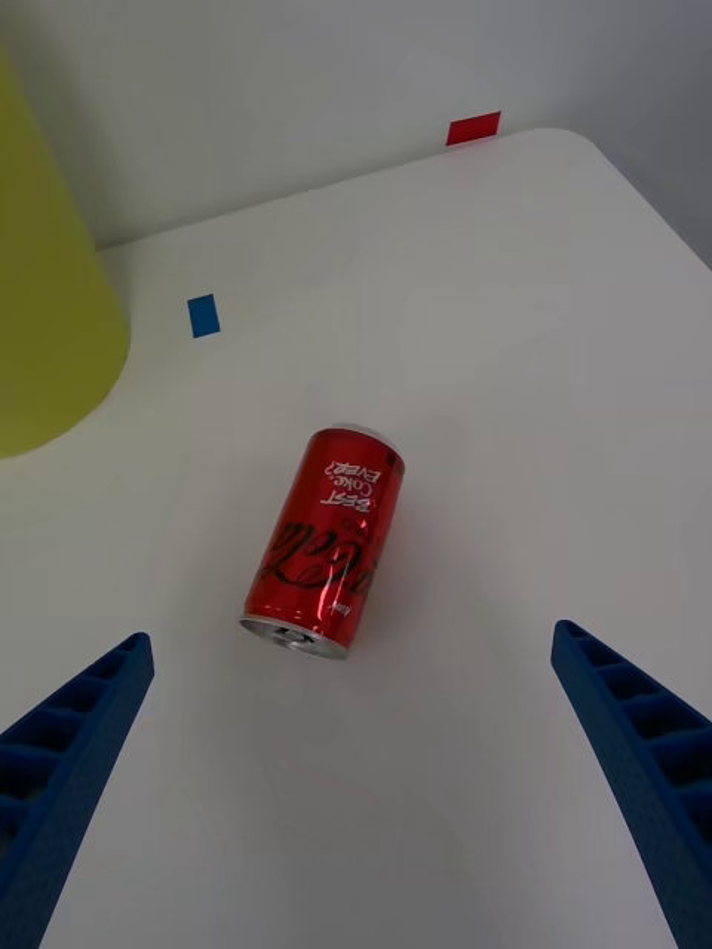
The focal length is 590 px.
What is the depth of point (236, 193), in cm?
45.6
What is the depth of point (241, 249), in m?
0.438
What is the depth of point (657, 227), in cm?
40.9
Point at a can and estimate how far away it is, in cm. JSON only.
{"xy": [315, 582], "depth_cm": 25.0}
